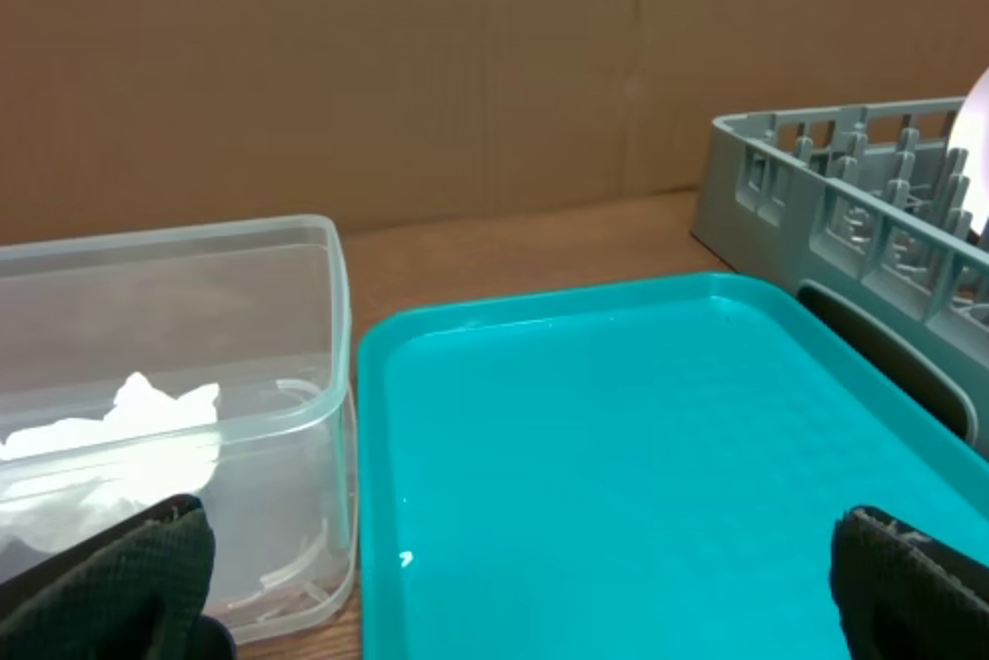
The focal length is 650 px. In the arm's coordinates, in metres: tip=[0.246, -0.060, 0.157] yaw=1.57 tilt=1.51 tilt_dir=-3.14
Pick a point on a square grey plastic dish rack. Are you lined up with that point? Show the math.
Square grey plastic dish rack: at (832, 217)
Going straight down, the gripper lands: below the image
Error right in the image ~ 0.204 m
Error up in the image ~ 0.339 m
Image right, in the arm's axes = (cos(yaw), sin(yaw)) = (cos(1.57), sin(1.57)) = (0.001, 1.000)
Image up, in the arm's axes = (-sin(yaw), cos(yaw)) = (-1.000, 0.001)
Move = error right * image right + error up * image up = 0.204 * (0.001, 1.000) + 0.339 * (-1.000, 0.001) = (-0.339, 0.204) m
New position = tip + move = (0.246, -0.060) + (-0.339, 0.204) = (-0.093, 0.144) m
Length of the move = sqrt((-0.339)**2 + 0.204**2) = 0.396 m
Lined up (within 0.02 m)? 0.396 >= 0.02, so no
